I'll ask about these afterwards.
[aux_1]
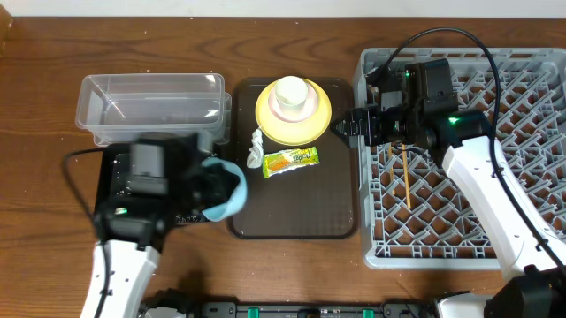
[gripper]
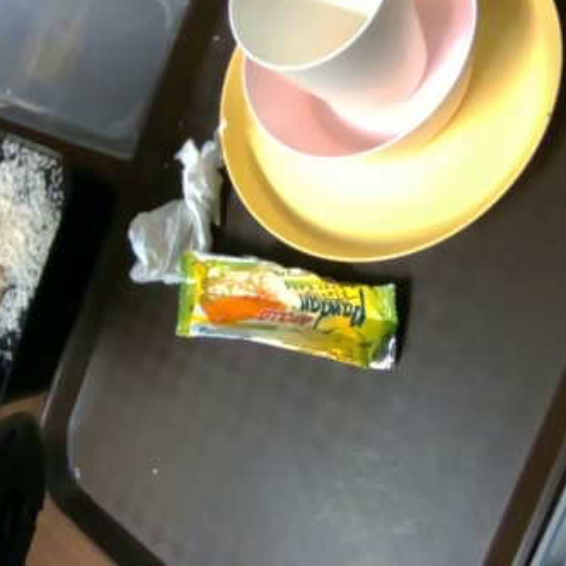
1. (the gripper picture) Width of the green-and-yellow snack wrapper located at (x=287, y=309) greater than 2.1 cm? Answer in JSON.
{"value": true}
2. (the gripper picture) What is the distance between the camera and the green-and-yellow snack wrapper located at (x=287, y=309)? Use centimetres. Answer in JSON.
{"value_cm": 30.3}
